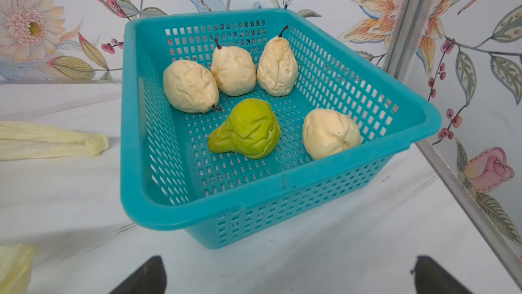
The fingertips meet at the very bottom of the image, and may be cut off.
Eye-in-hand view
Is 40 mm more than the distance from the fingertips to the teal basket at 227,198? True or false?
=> False.
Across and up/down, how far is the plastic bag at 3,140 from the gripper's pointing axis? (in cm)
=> It's 35.2 cm left and 6.3 cm down in the gripper's frame.
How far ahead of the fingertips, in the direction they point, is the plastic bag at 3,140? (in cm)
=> Around 20.6 cm to go.
